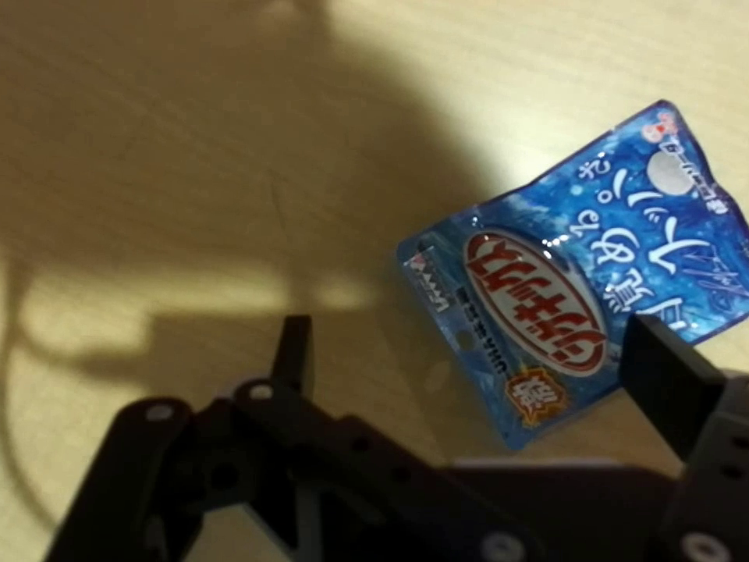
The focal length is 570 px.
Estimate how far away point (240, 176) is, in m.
0.236
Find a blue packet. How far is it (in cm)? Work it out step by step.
Pixel: (619, 240)
Opposite edges: (452, 349), (728, 194)
Size in pixels = √((728 − 452)² + (349 − 194)²) = 317 px
Actual size ≈ 11.9 cm
Distance = focal length × actual size ÷ size in pixels = 570 × 11.9 ÷ 317 = 21.4 cm
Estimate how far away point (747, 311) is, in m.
0.217
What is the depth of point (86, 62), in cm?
24.4
